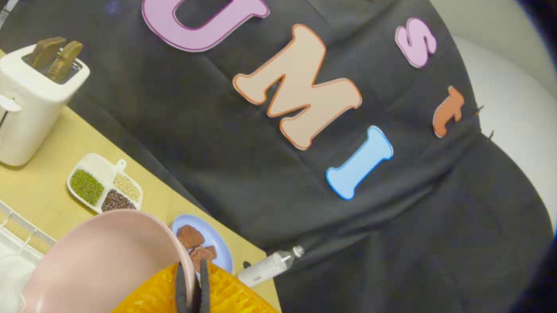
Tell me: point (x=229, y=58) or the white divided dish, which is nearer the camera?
the white divided dish
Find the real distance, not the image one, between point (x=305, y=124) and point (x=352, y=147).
roughly 21.6 cm
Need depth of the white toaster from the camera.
roughly 21.7 cm
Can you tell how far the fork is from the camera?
not visible
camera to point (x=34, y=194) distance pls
roughly 27.9 cm
